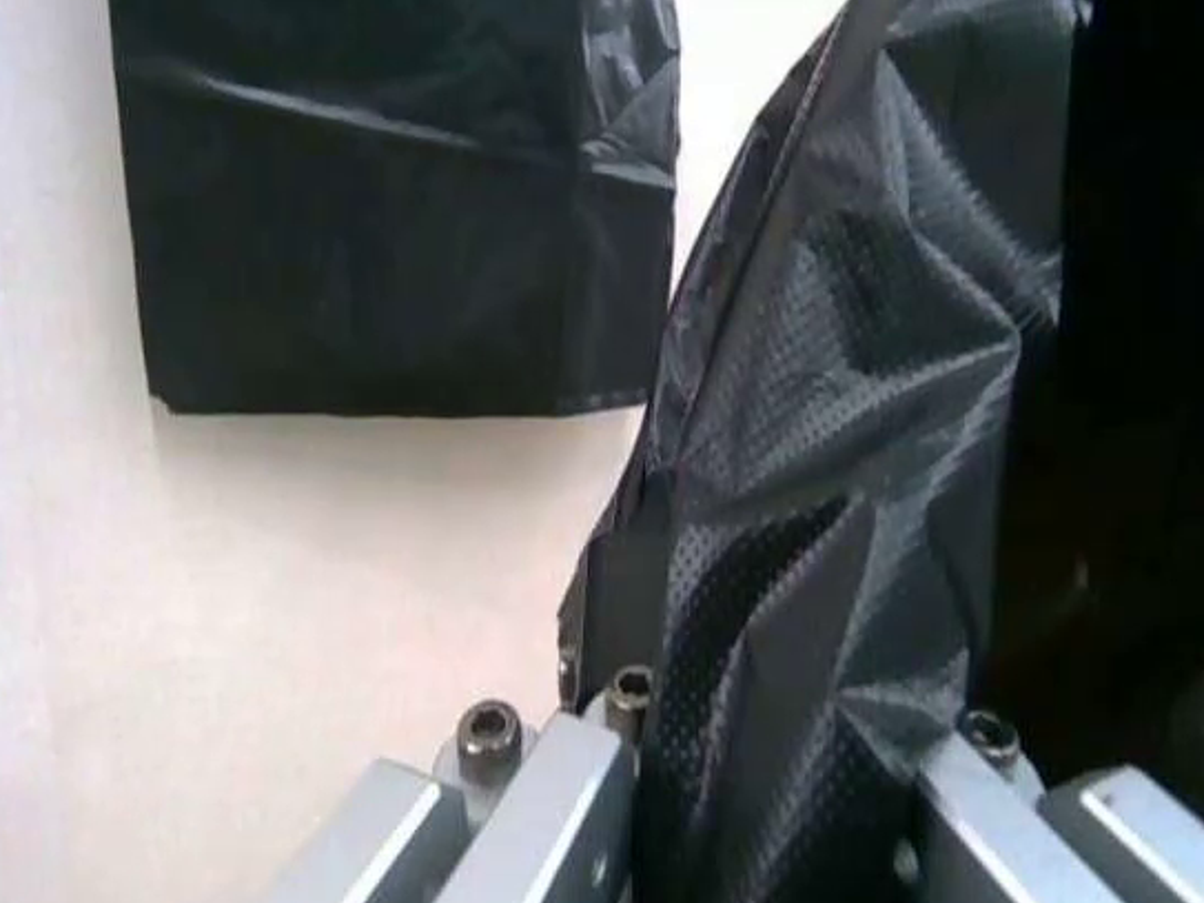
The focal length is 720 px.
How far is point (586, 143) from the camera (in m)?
0.42
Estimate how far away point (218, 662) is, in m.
0.45
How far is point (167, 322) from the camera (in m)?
0.36
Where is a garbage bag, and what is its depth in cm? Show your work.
Position in the image: (398, 183)
Opposite edges: (129, 196), (672, 196)
Size in pixels = 672 - 129 = 543 px
True size ≈ 30.3 cm
Distance = focal length × true size / size in pixels = 720 × 30.3 / 543 = 40.2 cm
